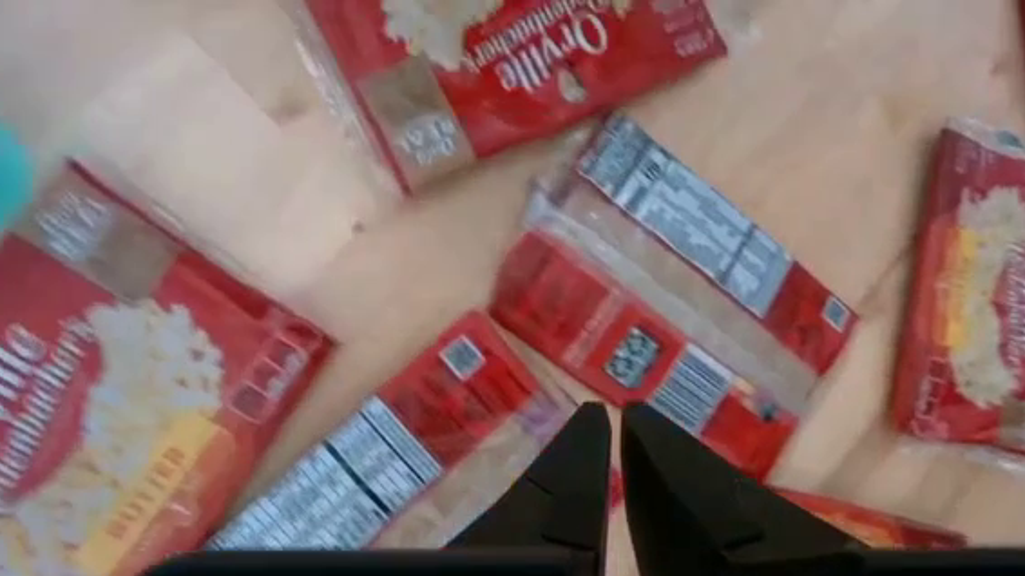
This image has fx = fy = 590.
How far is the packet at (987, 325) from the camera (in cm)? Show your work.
Physical size ≈ 16.3 cm
Opposite edges: (968, 442), (1018, 142)
Apparent size = √((1018 − 968)² + (442 − 142)²) = 304 px
Distance from the camera = focal length × physical size / apparent size = 590 × 16.3 / 304 = 31.6 cm
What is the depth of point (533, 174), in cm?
24.6
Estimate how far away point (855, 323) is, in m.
0.284
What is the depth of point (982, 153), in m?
0.302
